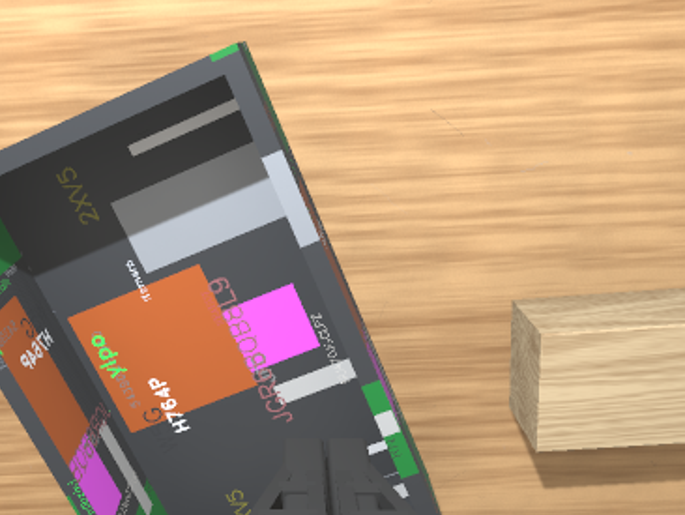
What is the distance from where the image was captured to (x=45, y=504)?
13.14 inches

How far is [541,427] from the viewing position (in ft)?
0.97

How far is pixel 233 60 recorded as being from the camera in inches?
8.81

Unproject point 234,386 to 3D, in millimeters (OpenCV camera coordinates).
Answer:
(-50, 60, 319)

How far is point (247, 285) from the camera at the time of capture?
304 millimetres

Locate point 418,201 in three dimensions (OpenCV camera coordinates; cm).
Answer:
(3.1, -2.4, 30.2)

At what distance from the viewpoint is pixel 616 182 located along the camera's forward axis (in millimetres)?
307

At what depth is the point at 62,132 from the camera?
0.741ft

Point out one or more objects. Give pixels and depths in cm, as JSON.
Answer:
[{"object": "bin", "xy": [163, 317], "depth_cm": 30.6}, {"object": "block", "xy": [637, 367], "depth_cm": 29.0}]

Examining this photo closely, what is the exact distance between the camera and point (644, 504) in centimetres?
35.8

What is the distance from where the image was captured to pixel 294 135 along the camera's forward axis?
11.39 inches
